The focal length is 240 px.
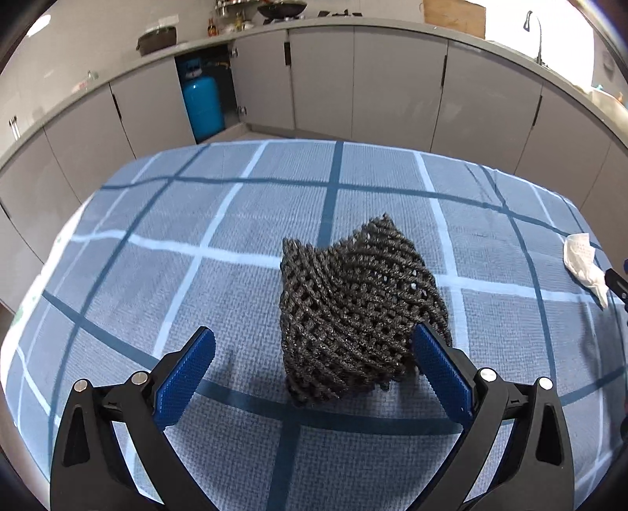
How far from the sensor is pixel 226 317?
159mm

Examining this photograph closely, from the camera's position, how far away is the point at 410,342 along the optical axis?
0.111 metres

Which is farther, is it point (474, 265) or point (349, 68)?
point (349, 68)

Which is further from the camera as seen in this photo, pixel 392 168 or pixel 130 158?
pixel 130 158

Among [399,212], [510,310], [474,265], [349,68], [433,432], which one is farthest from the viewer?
[349,68]

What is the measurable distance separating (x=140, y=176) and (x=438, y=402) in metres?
0.449

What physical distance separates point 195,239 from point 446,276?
217mm

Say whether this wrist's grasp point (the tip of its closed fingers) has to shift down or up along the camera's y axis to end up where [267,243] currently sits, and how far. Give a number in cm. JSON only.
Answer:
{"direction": "up", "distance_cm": 4.7}

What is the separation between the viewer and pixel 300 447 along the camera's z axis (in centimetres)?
10.5

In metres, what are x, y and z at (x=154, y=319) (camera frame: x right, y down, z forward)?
(-0.122, 0.047, 0.156)

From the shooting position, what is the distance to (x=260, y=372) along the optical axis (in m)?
0.135

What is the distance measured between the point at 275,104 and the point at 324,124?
36.4 cm

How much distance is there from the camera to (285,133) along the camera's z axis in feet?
4.654

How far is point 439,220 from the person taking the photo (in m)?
0.204

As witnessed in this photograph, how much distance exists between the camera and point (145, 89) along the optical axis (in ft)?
2.623

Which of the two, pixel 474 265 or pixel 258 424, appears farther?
pixel 474 265

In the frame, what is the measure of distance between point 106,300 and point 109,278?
2.6cm

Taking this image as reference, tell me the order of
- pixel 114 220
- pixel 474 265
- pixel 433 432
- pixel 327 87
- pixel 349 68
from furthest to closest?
pixel 327 87
pixel 349 68
pixel 114 220
pixel 474 265
pixel 433 432

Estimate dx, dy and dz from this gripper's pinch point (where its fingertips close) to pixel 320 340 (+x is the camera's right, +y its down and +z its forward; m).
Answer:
(0.005, 0.007, -0.011)

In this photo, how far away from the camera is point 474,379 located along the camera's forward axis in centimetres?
6.3

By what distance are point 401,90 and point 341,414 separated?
1.174 m

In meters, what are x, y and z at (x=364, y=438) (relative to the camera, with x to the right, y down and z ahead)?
(0.029, 0.101, 0.106)

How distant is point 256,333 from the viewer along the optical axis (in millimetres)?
151

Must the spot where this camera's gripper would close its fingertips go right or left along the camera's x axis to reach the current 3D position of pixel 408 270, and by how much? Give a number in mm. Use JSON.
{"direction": "right", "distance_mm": 56}

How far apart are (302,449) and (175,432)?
3.18 inches

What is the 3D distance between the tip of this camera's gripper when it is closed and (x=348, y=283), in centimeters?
3.2

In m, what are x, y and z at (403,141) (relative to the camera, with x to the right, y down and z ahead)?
(0.452, -0.571, 1.033)
